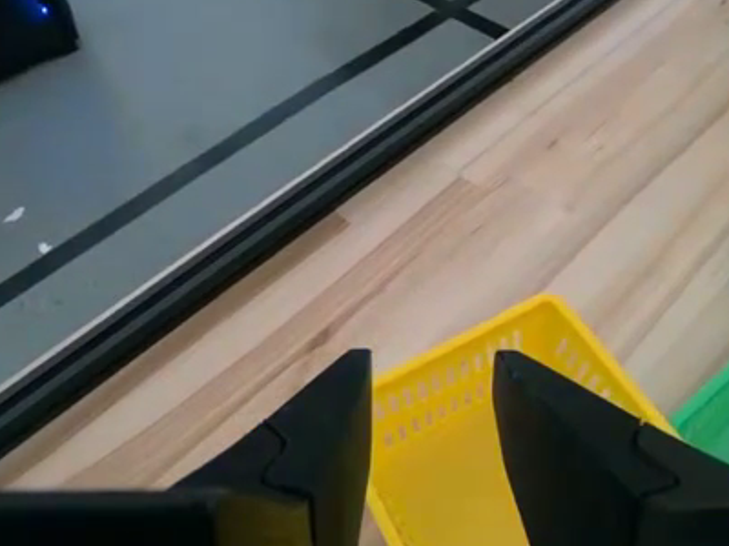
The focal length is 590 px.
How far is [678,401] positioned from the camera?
283mm

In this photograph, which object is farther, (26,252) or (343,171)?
(26,252)

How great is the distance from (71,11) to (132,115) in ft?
2.33

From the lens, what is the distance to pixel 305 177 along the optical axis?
1.223ft

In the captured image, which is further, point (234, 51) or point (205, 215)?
point (234, 51)

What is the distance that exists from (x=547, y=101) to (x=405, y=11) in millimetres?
1734

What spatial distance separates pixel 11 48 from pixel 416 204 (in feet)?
6.66

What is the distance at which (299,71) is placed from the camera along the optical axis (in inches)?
72.64

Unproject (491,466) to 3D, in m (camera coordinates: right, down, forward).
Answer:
(0.059, 0.089, 0.269)

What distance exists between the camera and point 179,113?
1786 millimetres

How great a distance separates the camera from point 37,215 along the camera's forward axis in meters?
1.59

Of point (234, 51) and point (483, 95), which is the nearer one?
point (483, 95)

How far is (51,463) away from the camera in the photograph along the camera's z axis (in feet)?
0.98

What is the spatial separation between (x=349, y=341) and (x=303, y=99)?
155.8 centimetres

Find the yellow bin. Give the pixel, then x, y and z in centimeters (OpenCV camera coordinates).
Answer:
(472, 417), at (5.2, 6.9, 28.1)

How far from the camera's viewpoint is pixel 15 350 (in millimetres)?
1354

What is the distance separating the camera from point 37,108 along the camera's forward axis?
1.86 meters

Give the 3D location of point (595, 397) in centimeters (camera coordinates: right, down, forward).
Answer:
(3.2, 1.8, 8.2)
